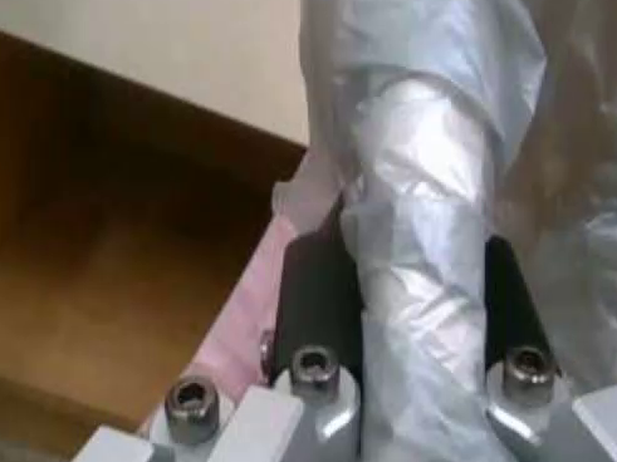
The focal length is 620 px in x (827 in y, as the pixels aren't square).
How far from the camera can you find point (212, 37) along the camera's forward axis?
1.088 feet

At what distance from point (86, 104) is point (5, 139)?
0.542ft

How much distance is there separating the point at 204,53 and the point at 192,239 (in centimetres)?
30.7

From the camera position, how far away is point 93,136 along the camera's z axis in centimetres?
68.7

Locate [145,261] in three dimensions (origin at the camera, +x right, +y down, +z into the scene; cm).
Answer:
(-15.4, 2.1, 58.6)

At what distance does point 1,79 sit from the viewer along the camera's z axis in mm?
476

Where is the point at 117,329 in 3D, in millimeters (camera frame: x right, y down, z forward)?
(-160, 62, 524)

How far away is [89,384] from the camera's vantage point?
483mm

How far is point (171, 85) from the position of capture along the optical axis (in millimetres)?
347

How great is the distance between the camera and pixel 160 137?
697mm

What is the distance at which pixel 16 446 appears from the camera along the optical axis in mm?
504

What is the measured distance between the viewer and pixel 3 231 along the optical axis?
0.537m

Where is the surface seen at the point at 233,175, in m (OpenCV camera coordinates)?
(-0.086, -0.049, 0.707)

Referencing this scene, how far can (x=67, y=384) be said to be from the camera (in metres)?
0.478
